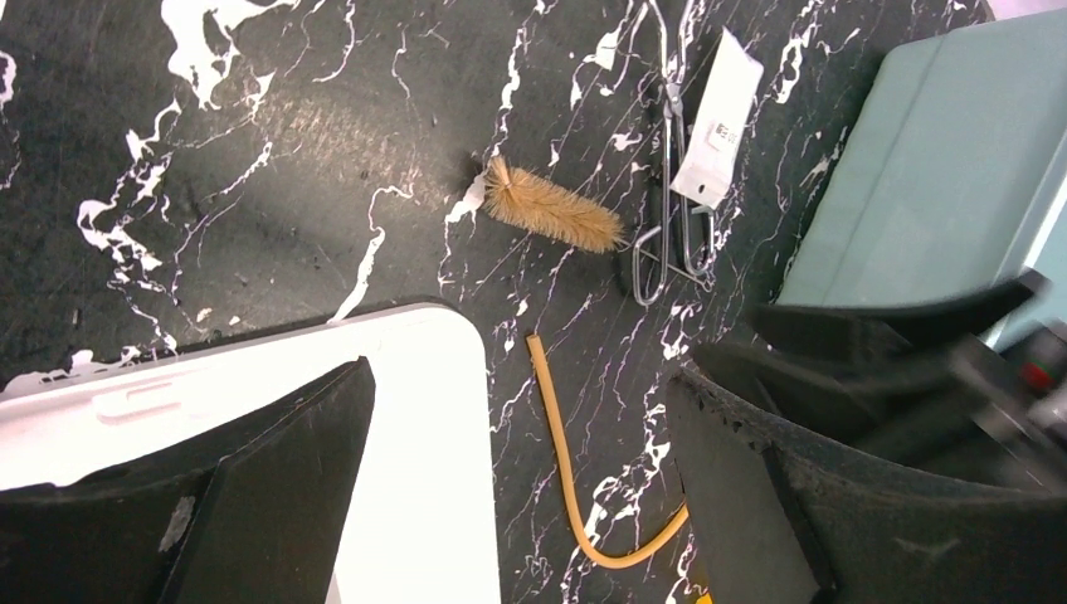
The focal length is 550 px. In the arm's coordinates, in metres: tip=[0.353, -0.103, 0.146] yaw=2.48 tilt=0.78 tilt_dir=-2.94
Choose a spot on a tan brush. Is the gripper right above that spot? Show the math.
Tan brush: at (531, 204)
Going straight down, the gripper lands at: (369, 273)
Offset right in the image ≈ 0.071 m
Offset up in the image ≈ 0.030 m
Image right, in the arm's axes = (cos(yaw), sin(yaw)) = (cos(2.48), sin(2.48)) = (-0.789, 0.614)
Image up, in the arm's axes = (-sin(yaw), cos(yaw)) = (-0.614, -0.789)
Move = offset right × image right + offset up × image up = 0.071 × (-0.789, 0.614) + 0.030 × (-0.614, -0.789) = (-0.074, 0.020) m
New position = tip + move = (0.353, -0.103) + (-0.074, 0.020) = (0.279, -0.083) m
Length of the move = √((-0.074)² + 0.020²) = 0.077 m
Lined up (within 0.02 m)? 0.077 ≥ 0.02, so no
